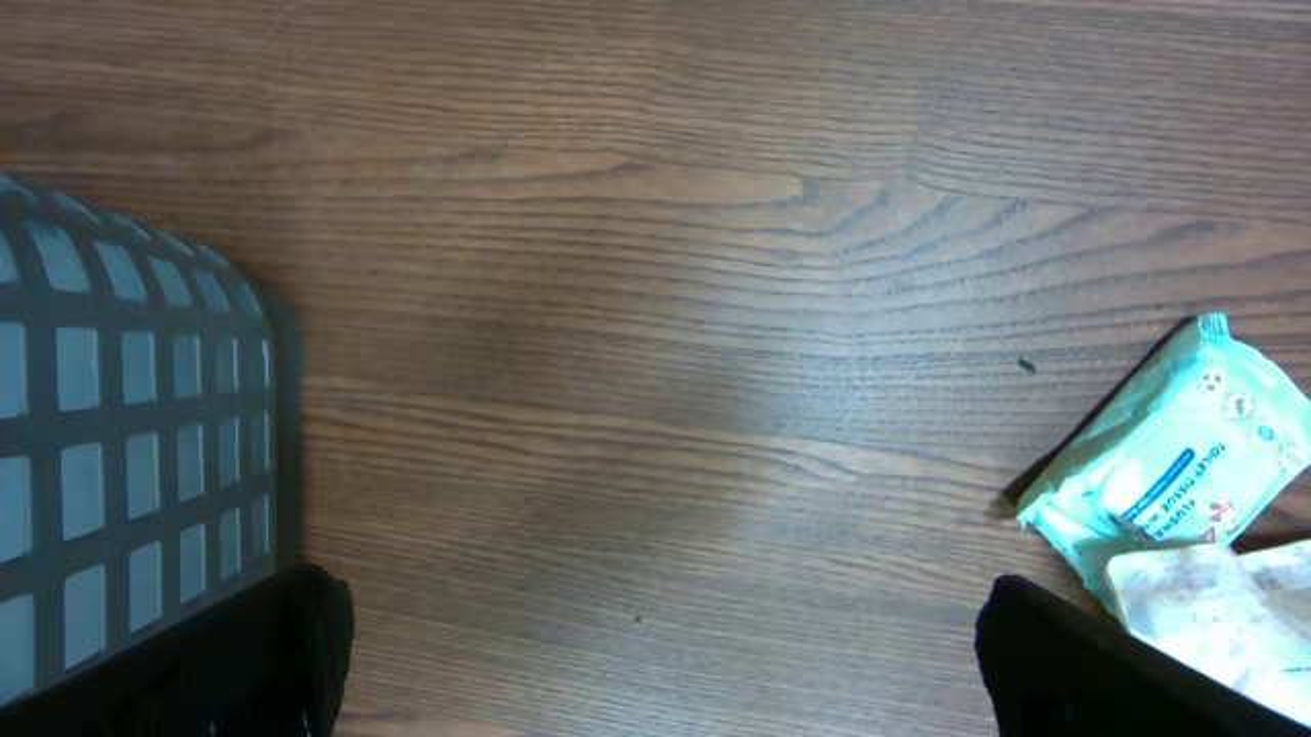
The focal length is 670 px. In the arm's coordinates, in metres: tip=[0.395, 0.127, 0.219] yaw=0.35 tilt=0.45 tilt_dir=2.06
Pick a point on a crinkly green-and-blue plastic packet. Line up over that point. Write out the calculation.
Crinkly green-and-blue plastic packet: at (1162, 480)
Spot straight below the gripper: (686, 437)
Error right in the image ≈ 0.201 m
Error up in the image ≈ -0.012 m
Image right, in the arm's axes = (cos(yaw), sin(yaw)) = (cos(0.35), sin(0.35)) = (0.939, 0.343)
Image up, in the arm's axes = (-sin(yaw), cos(yaw)) = (-0.343, 0.939)
Move = error right × image right + error up × image up = 0.201 × (0.939, 0.343) + (-0.012) × (-0.343, 0.939) = (0.193, 0.058) m
New position = tip + move = (0.395, 0.127) + (0.193, 0.058) = (0.588, 0.185) m
Length of the move = √(0.193² + 0.058²) = 0.202 m
Lined up before the move (within 0.02 m)? 0.202 ≥ 0.02, so no
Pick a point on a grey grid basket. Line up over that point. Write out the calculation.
Grey grid basket: at (138, 330)
Spot straight below the gripper: (686, 437)
Error right in the image ≈ -0.173 m
Error up in the image ≈ 0.044 m
Image right, in the arm's axes = (cos(yaw), sin(yaw)) = (cos(0.35), sin(0.35)) = (0.939, 0.343)
Image up, in the arm's axes = (-sin(yaw), cos(yaw)) = (-0.343, 0.939)
Move = error right × image right + error up × image up = -0.173 × (0.939, 0.343) + 0.044 × (-0.343, 0.939) = (-0.178, -0.018) m
New position = tip + move = (0.395, 0.127) + (-0.178, -0.018) = (0.217, 0.109) m
Length of the move = √((-0.178)² + (-0.018)²) = 0.179 m
Lined up before the move (within 0.02 m)? 0.179 ≥ 0.02, so no
